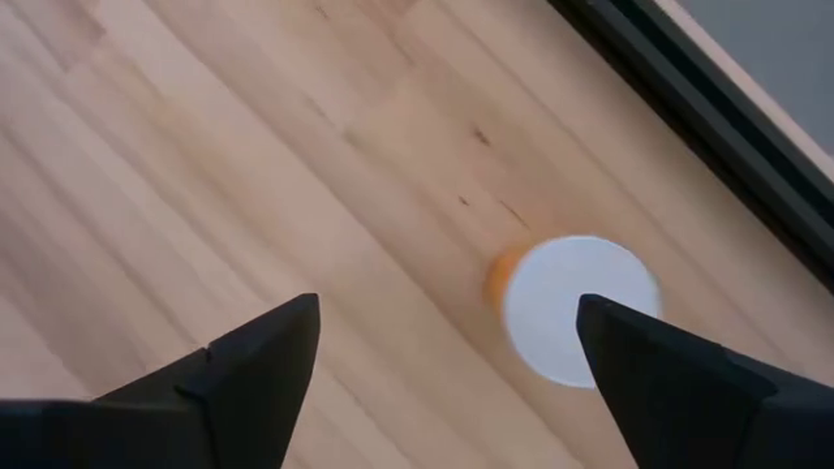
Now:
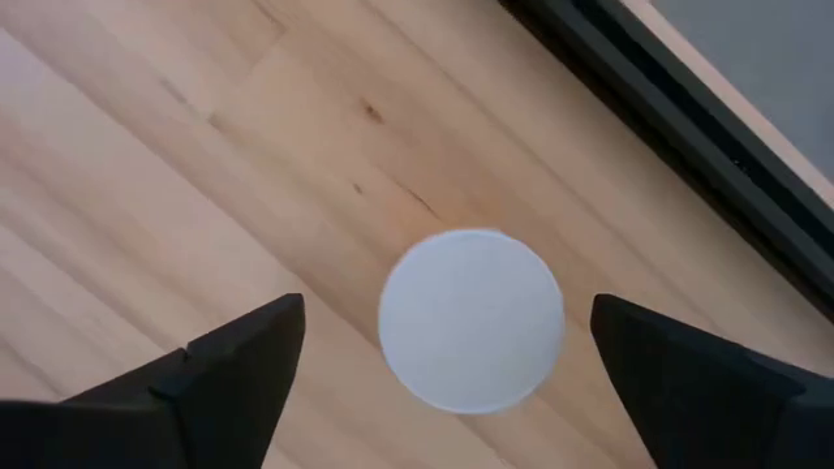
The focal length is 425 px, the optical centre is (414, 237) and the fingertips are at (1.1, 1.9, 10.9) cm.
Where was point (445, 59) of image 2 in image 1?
[545, 95]
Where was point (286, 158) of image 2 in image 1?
[405, 171]
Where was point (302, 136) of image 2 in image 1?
[420, 153]
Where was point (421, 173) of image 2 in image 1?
[518, 191]
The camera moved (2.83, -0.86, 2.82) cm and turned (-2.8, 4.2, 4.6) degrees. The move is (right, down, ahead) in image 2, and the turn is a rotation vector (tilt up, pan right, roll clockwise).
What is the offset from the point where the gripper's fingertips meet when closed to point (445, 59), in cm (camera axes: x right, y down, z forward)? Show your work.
In image 1: (545, 95)
Lens distortion: small
Corrected for the turn = (545, 95) rotated by (2.8, -4.2, -4.6) degrees = (501, 66)
Parallax in x = 501 - 445 = 56 px
Pixels from centre = 501 - 414 = 87 px
Depth = (focal length * move right - pixels from centre * move ahead) / parallax = (425 * 2.83 - 87 * 2.82) / 56 = (1202.75 - 245.34) / 56 = 957.41 / 56 = 17.1 cm
Right of the camera = (x - centre x) * depth / focal length = (445 - 414) * 17.1 / 425 = 1.2 cm
Down from the camera = (y - centre y) * depth / focal length = (59 - 237) * 17.1 / 425 = -7.2 cm
From the fingertips = (right, down, depth) - fingertips = (1.2, -7.2, 17.1) - (1.1, 1.9, 10.9) = (0.1, -9.1, 6.2) cm
Would closing now pinch that exact spot? no
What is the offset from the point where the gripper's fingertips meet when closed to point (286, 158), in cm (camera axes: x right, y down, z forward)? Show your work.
In image 1: (405, 171)
Lens distortion: small
Corrected for the turn = (405, 171) rotated by (2.8, -4.2, -4.6) degrees = (367, 151)
Parallax in x = 367 - 286 = 81 px
Pixels from centre = 367 - 414 = -47 px
Depth = (focal length * move right - pixels from centre * move ahead) / parallax = (425 * 2.83 - (-47) * 2.82) / 81 = (1202.75 - (-132.54)) / 81 = 1335.29 / 81 = 16.5 cm
Right of the camera = (x - centre x) * depth / focal length = (286 - 414) * 16.5 / 425 = -5.0 cm
Down from the camera = (y - centre y) * depth / focal length = (158 - 237) * 16.5 / 425 = -3.1 cm
From the fingertips = (right, down, depth) - fingertips = (-5.0, -3.1, 16.5) - (1.1, 1.9, 10.9) = (-6.1, -5.0, 5.6) cm
Would closing now pinch that exact spot? no
